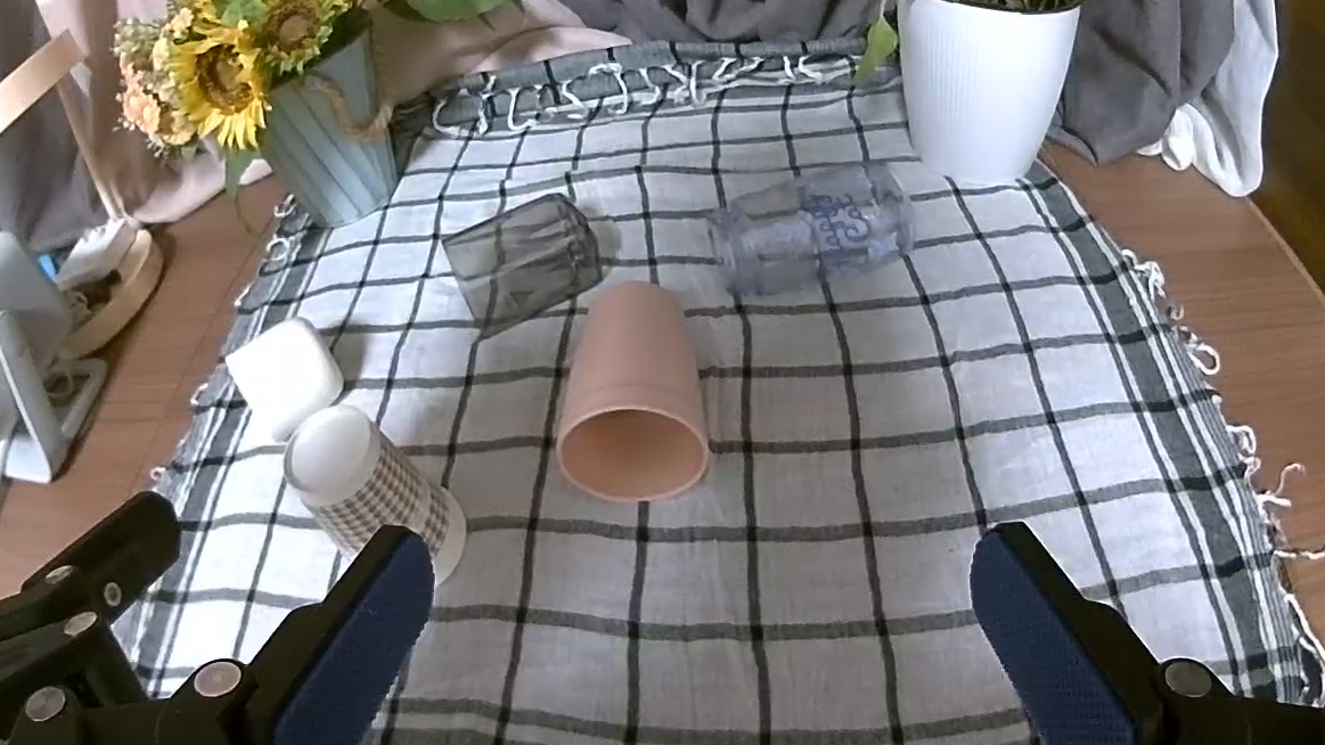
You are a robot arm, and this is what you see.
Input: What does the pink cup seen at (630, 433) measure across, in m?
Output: About 0.068 m.
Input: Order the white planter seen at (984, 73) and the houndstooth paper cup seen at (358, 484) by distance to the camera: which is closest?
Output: The houndstooth paper cup.
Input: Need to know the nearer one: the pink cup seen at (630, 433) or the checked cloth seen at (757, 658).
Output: The checked cloth.
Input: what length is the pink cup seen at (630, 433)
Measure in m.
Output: About 0.123 m.
